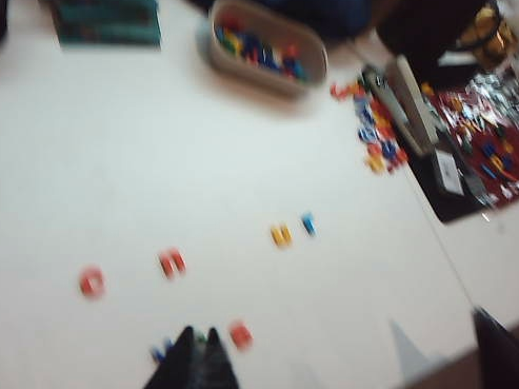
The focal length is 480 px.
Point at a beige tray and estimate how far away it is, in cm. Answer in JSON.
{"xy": [273, 28], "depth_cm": 72.5}
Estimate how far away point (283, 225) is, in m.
0.60
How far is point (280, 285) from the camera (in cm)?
56.1
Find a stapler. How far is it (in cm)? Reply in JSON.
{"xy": [395, 89], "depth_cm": 80.4}
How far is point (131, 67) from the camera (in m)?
0.61
